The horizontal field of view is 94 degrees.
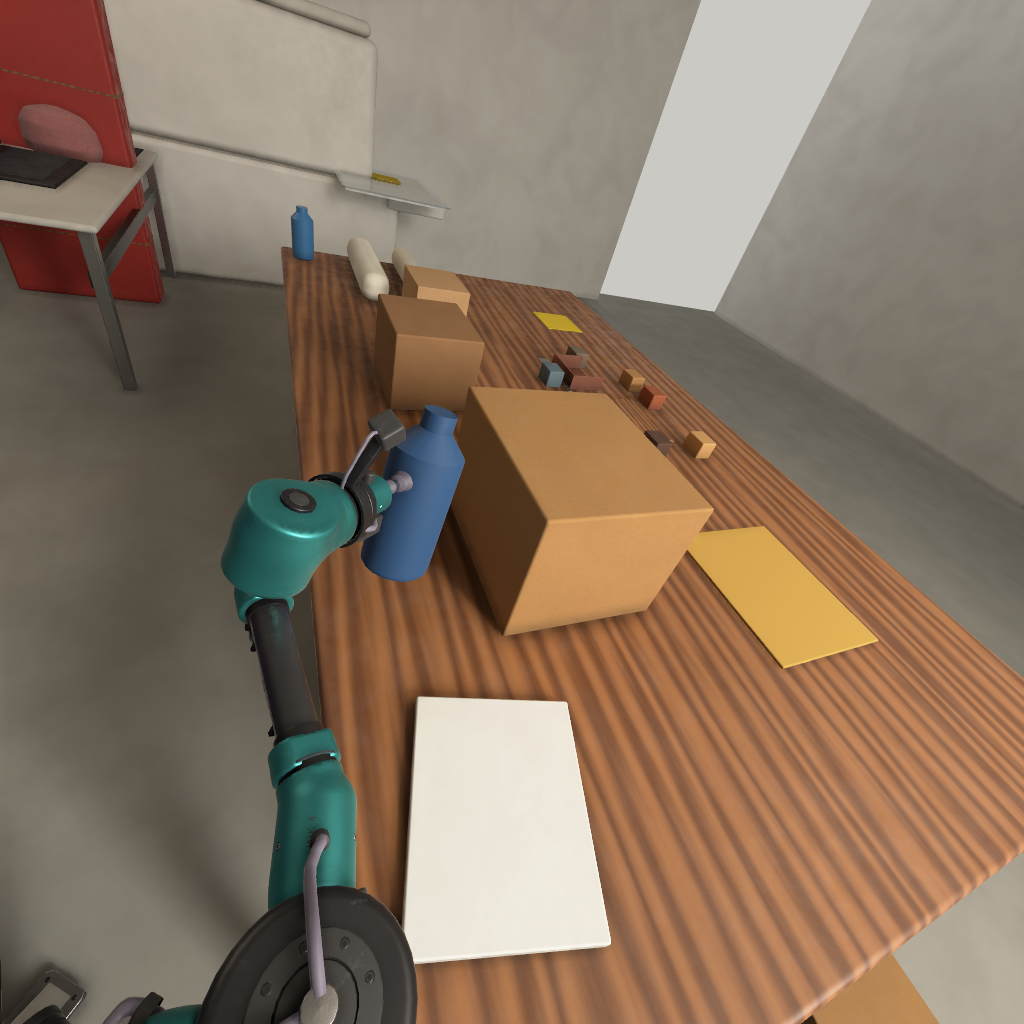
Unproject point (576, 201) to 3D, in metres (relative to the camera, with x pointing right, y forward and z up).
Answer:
(0.686, 5.074, 3.303)

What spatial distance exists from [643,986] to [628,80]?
6156 millimetres

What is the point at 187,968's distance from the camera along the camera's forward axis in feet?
3.294

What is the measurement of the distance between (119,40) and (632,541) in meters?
4.212

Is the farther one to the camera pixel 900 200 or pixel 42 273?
pixel 900 200

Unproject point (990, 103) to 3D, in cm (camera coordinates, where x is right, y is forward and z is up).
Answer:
(418.9, 417.6, 357.6)

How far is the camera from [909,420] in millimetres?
4855

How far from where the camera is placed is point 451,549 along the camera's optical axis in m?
0.903

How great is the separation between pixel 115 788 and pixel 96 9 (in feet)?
11.170

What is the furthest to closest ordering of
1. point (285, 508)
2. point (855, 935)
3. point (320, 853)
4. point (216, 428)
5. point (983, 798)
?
point (216, 428) → point (983, 798) → point (855, 935) → point (285, 508) → point (320, 853)

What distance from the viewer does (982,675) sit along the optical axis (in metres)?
1.004

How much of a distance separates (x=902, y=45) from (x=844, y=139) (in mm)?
769

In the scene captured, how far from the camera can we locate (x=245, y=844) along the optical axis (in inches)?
46.39

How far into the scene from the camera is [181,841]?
1.153 meters

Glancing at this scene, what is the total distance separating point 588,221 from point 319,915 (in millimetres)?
6141

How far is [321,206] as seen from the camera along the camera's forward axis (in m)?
3.562

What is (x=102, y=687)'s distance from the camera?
1.362 m

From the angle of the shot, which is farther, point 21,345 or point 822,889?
point 21,345

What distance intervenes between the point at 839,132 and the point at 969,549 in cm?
491.0

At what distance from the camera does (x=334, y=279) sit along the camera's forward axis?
1.822 metres

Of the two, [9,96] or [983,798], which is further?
[9,96]

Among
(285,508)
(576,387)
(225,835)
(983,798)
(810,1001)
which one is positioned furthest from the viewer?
(576,387)

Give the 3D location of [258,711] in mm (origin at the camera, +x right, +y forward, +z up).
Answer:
(-752, 1415, -592)
